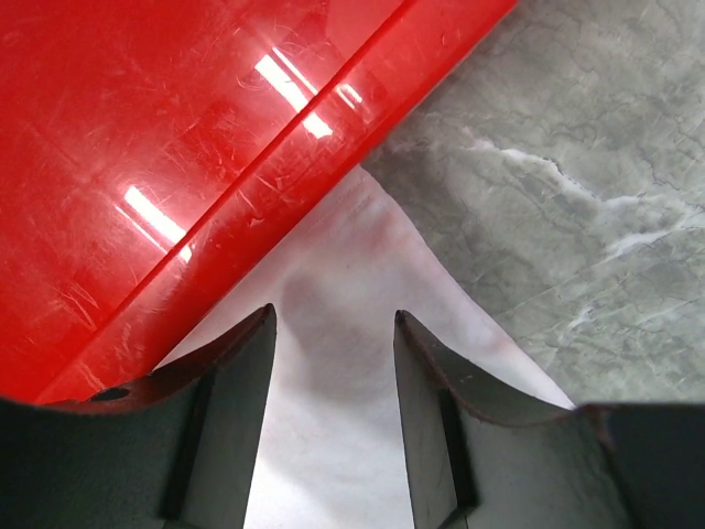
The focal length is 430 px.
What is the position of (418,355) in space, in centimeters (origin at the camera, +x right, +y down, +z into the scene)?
(1.6, 2.1, 10.3)

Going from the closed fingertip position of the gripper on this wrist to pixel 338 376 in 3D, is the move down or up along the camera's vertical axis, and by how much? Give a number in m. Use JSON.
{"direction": "down", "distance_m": 0.025}

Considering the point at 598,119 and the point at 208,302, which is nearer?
the point at 208,302

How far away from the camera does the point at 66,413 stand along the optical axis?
42 mm

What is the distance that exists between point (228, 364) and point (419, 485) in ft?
0.163

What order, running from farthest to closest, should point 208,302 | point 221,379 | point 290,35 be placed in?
point 290,35
point 208,302
point 221,379

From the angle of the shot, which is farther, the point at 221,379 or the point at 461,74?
the point at 461,74

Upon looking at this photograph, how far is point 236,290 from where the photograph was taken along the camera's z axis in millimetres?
164

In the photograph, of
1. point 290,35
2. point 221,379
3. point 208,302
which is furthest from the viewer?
point 290,35

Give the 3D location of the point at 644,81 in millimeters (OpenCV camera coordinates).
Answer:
(99, -63, 144)

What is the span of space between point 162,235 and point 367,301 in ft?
0.258

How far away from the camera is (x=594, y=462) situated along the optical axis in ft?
0.109

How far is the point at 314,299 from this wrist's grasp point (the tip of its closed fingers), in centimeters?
1.7

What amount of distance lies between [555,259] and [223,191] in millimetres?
122

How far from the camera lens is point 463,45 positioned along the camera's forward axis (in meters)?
0.095

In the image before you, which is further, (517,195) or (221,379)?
(517,195)

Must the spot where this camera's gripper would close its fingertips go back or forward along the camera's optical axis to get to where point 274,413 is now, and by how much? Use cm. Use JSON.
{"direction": "forward", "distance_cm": 2.3}

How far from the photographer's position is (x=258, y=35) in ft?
0.467

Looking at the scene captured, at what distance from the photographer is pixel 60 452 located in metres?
0.046

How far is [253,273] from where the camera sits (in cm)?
16.2

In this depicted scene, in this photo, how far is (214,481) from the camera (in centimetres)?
8.7

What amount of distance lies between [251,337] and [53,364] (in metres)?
0.108

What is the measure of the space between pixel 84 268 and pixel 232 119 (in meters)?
0.079

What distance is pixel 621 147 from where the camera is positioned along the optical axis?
0.148m

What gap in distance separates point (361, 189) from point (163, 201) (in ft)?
0.233

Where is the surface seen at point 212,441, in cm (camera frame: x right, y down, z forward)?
(-2.7, 3.4, 8.4)

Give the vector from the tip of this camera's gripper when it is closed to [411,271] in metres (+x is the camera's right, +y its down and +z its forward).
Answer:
(0.028, -0.016, 0.010)
